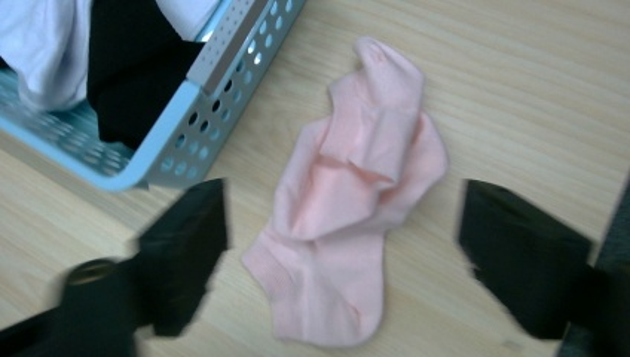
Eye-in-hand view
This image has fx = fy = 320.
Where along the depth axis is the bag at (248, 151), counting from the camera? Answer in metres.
can't see any bag
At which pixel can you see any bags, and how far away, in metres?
not visible
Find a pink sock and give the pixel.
(351, 216)
